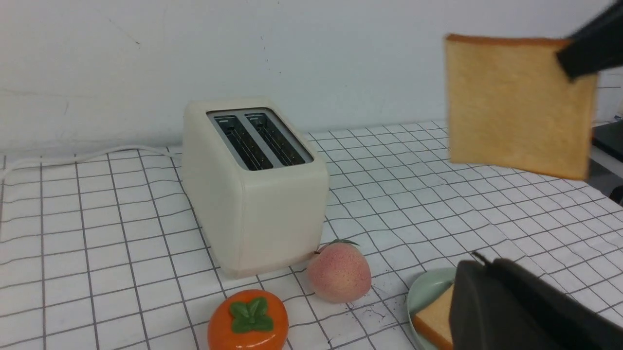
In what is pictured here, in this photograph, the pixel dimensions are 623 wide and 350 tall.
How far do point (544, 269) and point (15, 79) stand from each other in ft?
2.821

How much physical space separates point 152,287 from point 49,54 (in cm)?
36.1

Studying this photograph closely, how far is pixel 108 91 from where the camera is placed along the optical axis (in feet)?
2.243

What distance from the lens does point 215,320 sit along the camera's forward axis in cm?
45.0

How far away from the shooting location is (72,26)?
0.607 m

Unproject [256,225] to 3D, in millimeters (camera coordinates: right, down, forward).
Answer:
(-66, 52, 498)

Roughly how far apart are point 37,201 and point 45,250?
0.101 metres

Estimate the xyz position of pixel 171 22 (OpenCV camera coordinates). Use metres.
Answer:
(-0.213, -0.236, 0.658)

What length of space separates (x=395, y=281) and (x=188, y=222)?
0.313 m

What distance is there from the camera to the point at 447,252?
2.362ft

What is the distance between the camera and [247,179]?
1.537ft

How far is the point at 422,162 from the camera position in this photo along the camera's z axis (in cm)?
96.3

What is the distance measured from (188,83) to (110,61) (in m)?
0.120

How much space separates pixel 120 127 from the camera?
72.7 centimetres

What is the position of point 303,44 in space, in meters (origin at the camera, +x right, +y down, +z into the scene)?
(-0.019, -0.239, 0.772)

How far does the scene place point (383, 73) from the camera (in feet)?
2.927

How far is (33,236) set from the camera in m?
0.577

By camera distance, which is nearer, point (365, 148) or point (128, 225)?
point (128, 225)

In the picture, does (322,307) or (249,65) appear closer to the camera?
(322,307)

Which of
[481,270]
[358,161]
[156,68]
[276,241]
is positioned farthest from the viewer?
[358,161]

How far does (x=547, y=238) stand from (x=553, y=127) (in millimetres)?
531

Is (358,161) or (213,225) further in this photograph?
(358,161)

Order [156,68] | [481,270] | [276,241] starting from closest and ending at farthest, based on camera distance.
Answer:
[481,270] < [276,241] < [156,68]
